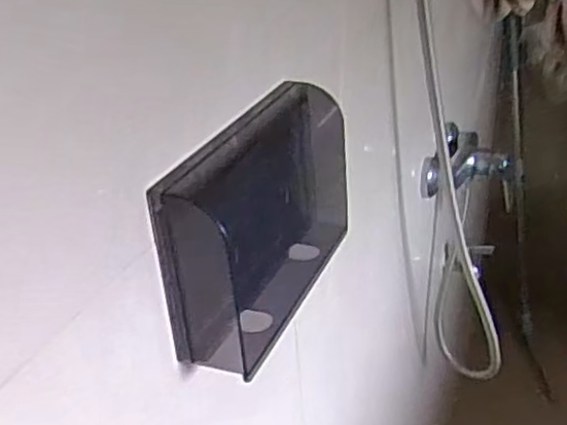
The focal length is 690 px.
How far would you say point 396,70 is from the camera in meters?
0.811

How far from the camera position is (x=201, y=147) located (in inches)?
16.82

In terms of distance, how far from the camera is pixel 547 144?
1826mm

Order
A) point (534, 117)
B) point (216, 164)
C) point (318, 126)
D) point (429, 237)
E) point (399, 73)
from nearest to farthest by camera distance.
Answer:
point (216, 164), point (318, 126), point (399, 73), point (429, 237), point (534, 117)

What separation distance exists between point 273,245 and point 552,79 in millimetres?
1444

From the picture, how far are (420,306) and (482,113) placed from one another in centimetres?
78.7

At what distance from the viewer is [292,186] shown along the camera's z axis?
535mm

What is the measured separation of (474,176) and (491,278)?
1.018 m

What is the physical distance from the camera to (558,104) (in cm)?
174.9

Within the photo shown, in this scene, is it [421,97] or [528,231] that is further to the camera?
[528,231]

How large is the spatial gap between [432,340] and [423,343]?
1.7cm

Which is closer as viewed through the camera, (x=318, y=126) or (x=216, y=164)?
(x=216, y=164)

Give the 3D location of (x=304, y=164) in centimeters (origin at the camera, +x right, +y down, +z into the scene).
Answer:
(1.6, -3.8, 53.9)

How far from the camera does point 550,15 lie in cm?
168.6

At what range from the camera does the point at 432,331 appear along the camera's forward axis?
1.203m

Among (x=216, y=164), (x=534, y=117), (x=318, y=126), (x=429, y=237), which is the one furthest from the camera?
(x=534, y=117)

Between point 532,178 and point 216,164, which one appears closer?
point 216,164

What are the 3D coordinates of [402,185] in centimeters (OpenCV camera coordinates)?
(16.2, -3.6, 93.7)

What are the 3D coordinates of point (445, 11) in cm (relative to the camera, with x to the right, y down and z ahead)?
(35.2, -43.7, 148.8)

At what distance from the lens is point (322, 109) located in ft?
1.738

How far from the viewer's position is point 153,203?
1.242ft

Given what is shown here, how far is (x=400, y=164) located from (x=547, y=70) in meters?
1.021

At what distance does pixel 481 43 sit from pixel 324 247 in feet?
4.379
